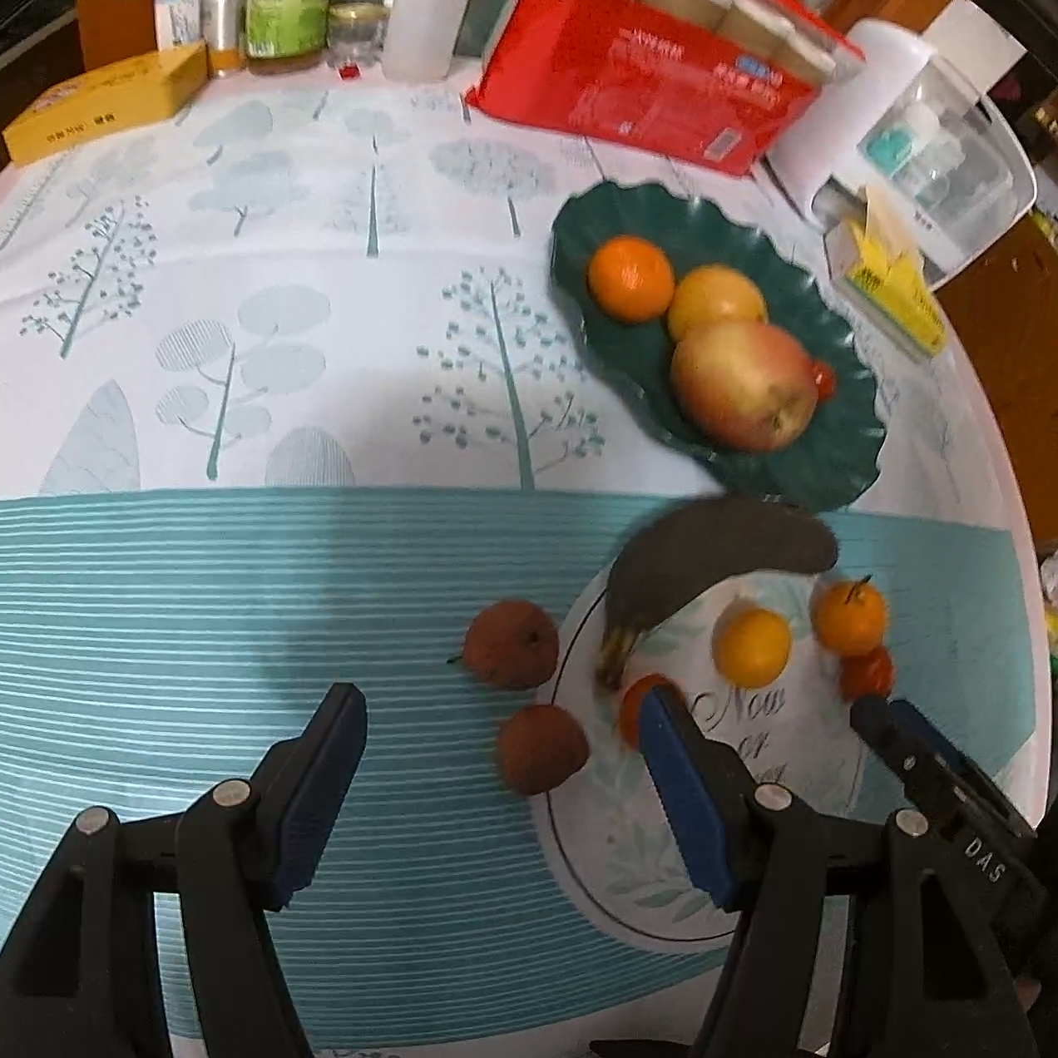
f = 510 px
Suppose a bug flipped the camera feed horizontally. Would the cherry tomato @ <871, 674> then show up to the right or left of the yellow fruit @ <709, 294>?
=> left
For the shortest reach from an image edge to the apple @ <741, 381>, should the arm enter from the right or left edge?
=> right
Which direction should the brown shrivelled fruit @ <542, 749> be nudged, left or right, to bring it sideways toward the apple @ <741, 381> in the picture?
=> right
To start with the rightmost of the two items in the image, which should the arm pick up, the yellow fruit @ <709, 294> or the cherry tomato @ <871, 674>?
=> the cherry tomato
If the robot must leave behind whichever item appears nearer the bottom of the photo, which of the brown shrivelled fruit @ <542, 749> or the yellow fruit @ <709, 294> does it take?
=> the yellow fruit
